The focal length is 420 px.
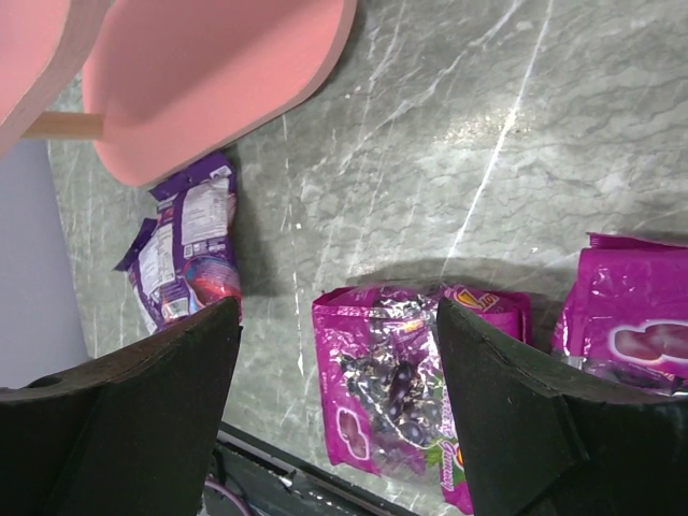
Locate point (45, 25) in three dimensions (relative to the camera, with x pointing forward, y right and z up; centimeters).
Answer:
(18.4, -13.5, 10.1)

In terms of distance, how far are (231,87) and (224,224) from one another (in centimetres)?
12.2

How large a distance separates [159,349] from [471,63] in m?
0.260

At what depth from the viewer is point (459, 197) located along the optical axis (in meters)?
0.295

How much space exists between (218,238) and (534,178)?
0.275 meters

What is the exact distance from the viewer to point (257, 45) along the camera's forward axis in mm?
332

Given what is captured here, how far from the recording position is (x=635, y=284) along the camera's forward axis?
0.635ft

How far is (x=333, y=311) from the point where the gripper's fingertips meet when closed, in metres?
0.154

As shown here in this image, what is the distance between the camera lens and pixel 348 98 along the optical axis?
1.079 ft

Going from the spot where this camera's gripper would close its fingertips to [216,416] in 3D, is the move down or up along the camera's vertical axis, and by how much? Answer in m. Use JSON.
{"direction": "down", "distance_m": 0.029}

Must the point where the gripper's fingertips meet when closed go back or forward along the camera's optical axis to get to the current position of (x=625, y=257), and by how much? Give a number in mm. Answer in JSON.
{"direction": "forward", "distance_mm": 46}

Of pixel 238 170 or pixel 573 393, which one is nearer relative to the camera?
pixel 573 393

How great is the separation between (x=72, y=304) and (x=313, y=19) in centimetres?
67.6

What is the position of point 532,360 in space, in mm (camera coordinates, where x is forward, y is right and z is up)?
(89, 38, -22)

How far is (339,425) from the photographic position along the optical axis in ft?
0.999

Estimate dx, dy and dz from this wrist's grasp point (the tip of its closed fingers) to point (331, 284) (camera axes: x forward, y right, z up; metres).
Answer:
(0.229, -0.013, -0.007)

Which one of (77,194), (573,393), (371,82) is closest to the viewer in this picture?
(573,393)

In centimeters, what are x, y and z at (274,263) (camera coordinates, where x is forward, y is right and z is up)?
(41.4, -7.6, -0.8)

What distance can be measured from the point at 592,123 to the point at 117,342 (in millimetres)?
680

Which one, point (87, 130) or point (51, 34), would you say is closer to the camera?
point (51, 34)

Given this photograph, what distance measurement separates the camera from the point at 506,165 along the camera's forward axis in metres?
0.273

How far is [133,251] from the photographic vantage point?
51.2 centimetres

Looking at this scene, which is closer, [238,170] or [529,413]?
[529,413]

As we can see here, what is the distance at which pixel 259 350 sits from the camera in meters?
0.455

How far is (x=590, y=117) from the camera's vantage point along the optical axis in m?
0.241

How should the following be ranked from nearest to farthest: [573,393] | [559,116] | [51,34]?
[573,393] → [51,34] → [559,116]

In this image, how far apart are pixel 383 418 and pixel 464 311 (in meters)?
0.179
